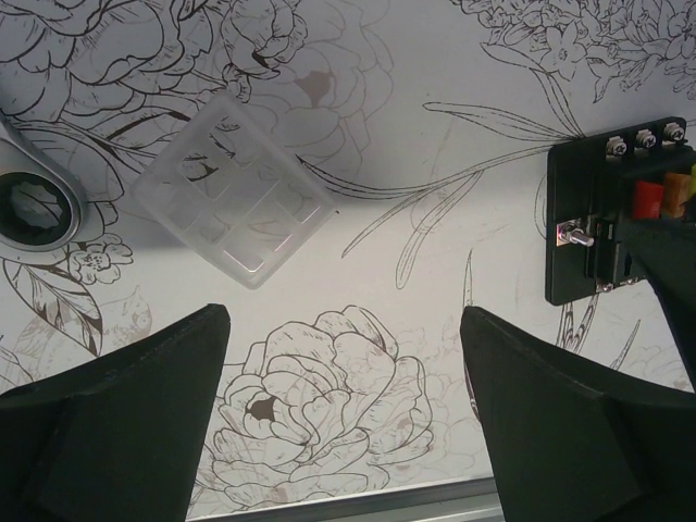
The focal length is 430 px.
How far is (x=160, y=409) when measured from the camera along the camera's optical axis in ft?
0.317

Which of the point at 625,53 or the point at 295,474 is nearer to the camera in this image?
the point at 625,53

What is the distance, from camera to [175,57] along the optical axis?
149 millimetres

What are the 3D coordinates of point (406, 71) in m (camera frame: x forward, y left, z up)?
(0.168, -0.023, 0.076)

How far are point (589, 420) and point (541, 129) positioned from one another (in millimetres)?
155

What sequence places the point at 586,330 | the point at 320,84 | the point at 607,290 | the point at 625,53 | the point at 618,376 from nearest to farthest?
1. the point at 618,376
2. the point at 320,84
3. the point at 625,53
4. the point at 607,290
5. the point at 586,330

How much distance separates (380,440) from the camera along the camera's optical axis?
0.799 ft

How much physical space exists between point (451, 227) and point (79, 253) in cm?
15.9

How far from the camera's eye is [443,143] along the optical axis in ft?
0.600

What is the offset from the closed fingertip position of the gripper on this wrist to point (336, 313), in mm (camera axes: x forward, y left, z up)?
(54, -1, -7)

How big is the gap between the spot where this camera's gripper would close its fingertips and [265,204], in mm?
56

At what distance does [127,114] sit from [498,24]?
14.7 cm

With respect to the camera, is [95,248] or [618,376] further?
[95,248]

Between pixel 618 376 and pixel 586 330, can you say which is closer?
pixel 618 376

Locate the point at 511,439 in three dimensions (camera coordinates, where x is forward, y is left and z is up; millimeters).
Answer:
(104, -40, -44)

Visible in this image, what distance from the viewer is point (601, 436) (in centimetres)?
6.7

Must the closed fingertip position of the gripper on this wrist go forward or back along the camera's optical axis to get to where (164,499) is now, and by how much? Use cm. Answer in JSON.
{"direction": "back", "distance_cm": 5.0}

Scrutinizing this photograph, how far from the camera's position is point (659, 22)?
0.184 meters

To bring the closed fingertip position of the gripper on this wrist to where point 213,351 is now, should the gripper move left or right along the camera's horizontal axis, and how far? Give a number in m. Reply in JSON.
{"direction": "left", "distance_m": 0.036}

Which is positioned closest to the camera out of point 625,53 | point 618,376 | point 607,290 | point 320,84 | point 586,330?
point 618,376

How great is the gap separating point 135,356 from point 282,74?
113 millimetres

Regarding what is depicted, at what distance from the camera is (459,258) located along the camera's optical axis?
8.17 inches

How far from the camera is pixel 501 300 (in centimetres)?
22.4

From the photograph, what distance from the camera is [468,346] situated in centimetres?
14.2

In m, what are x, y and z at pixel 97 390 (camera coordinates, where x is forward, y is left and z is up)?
(0.074, 0.044, -0.023)

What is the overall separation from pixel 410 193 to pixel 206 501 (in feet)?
0.651

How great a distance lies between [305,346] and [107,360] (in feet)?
0.392
